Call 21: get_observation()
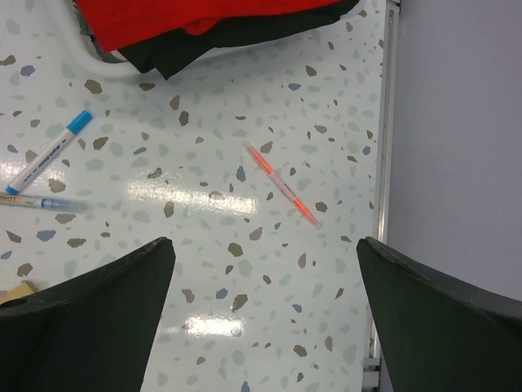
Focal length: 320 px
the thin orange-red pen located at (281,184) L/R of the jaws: Right
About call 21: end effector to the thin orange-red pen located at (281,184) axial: 22 centimeters
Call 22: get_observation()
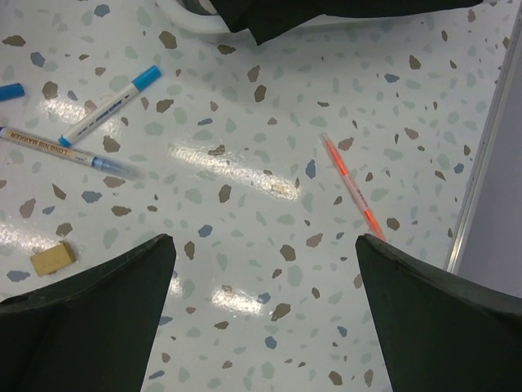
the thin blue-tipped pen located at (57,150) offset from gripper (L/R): 20 centimeters left
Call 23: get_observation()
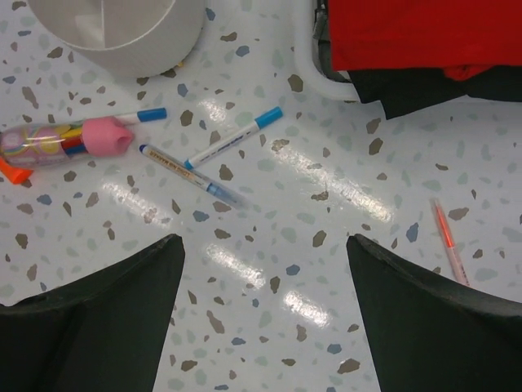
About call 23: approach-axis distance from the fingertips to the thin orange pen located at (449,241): 10 centimeters
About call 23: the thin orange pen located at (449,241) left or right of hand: Right
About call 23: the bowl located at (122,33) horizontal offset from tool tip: 15 centimeters left
